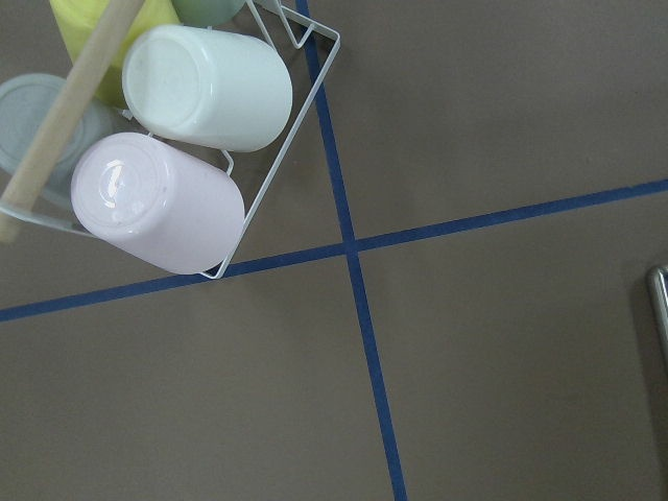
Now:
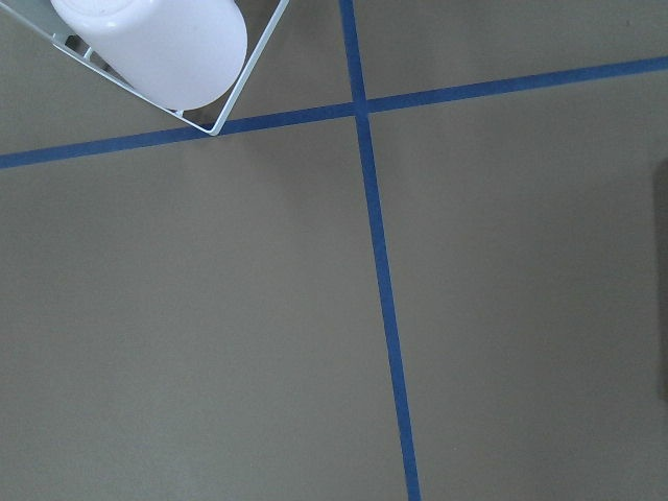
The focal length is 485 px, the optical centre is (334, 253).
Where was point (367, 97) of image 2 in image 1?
[356, 237]
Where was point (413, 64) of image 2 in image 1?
[396, 206]
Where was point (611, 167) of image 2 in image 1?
[587, 289]
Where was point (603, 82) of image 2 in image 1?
[570, 213]
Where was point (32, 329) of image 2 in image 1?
[45, 470]
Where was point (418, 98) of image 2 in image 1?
[402, 236]
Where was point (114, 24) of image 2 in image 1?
[129, 232]
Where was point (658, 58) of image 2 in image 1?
[618, 189]
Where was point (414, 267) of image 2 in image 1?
[410, 393]
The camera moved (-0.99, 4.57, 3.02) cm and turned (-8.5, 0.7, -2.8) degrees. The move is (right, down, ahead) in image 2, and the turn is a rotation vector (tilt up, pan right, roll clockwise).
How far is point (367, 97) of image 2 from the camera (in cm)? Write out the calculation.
In image 1: (356, 237)
Lens distortion: small
With the camera's turn undone = (356, 237) rotated by (8.5, -0.7, 2.8) degrees = (353, 165)
Shift in y = 165 - 97 = 68 px
Pixels from centre = 165 - 253 = -88 px
Depth = (focal length * move down - pixels from centre * move ahead) / shift = (485 * 4.57 - (-88) * 3.02) / 68 = (2216.45 - (-265.76)) / 68 = 2482.21 / 68 = 36.5 cm
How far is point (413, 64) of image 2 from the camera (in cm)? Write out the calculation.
In image 1: (396, 206)
Lens distortion: small
With the camera's turn undone = (396, 206) rotated by (8.5, -0.7, 2.8) degrees = (396, 135)
Shift in y = 135 - 64 = 71 px
Pixels from centre = 135 - 253 = -118 px
Depth = (focal length * move down - pixels from centre * move ahead) / shift = (485 * 4.57 - (-118) * 3.02) / 71 = (2216.45 - (-356.36)) / 71 = 2572.81 / 71 = 36.2 cm
